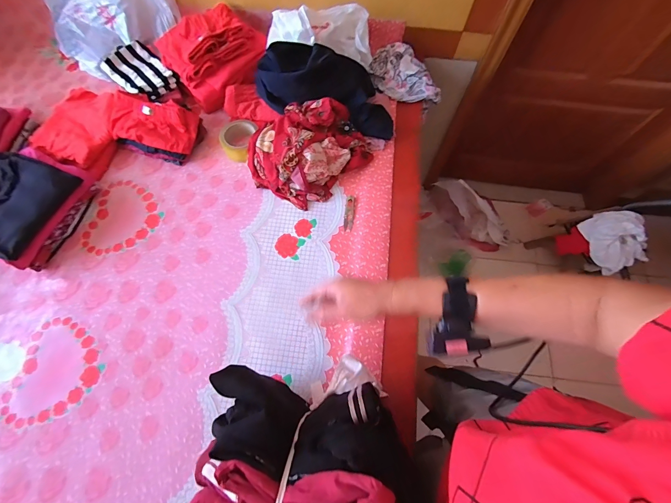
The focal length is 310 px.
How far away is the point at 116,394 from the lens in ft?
1.920

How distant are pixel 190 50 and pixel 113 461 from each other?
875 millimetres

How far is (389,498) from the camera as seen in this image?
0.301 m

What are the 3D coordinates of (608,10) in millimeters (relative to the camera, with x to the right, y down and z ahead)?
(793, -702, 894)

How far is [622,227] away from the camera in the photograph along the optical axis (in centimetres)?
110.8

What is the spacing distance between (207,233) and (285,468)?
1.709 feet

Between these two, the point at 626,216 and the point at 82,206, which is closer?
the point at 82,206

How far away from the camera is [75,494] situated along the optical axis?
0.522 m

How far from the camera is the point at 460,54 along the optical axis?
901 millimetres

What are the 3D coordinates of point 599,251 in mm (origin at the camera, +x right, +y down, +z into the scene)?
(966, 1, 1125)

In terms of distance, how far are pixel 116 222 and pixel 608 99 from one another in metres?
1.622

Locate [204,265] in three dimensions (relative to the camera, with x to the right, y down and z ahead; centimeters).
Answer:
(-29.1, 3.1, 68.1)

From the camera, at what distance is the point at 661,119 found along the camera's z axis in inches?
43.38

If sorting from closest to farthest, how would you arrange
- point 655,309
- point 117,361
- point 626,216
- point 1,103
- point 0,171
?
point 655,309 < point 117,361 < point 0,171 < point 1,103 < point 626,216

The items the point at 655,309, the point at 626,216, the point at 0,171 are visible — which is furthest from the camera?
the point at 626,216

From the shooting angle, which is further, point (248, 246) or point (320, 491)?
point (248, 246)

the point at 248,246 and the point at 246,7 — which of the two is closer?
the point at 248,246

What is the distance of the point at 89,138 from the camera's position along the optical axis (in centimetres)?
75.2

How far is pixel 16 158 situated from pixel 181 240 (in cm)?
39.0

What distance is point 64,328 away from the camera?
0.627m

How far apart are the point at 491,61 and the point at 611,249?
2.591ft

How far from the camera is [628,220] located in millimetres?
1121

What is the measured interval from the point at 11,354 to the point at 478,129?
1.713 m
